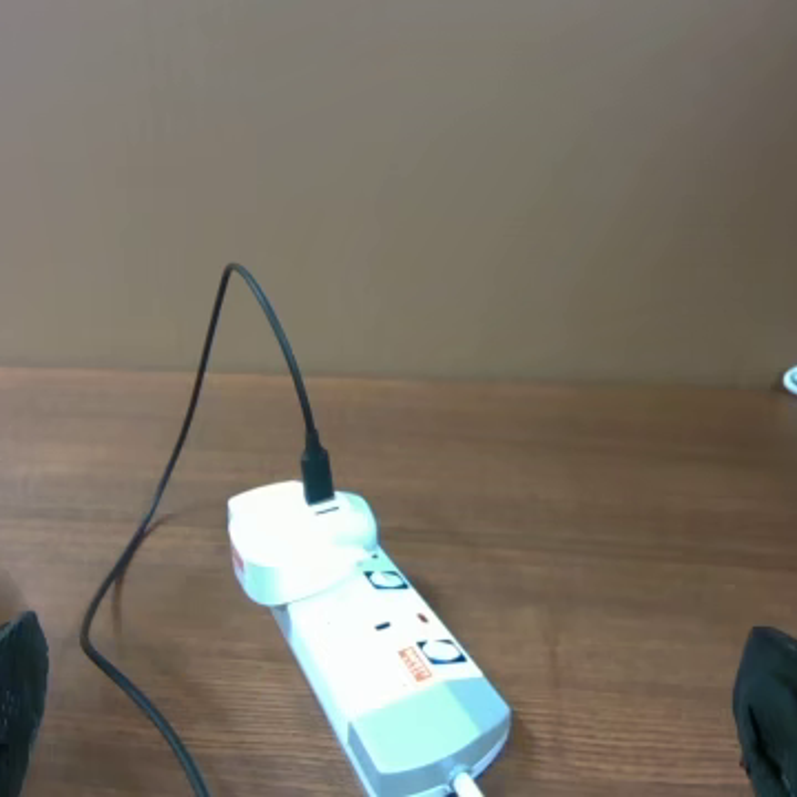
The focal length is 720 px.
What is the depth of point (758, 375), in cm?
62.4
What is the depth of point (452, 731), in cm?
27.5
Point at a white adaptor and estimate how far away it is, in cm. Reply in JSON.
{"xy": [410, 700], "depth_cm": 28.8}
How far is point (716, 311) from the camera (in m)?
0.60
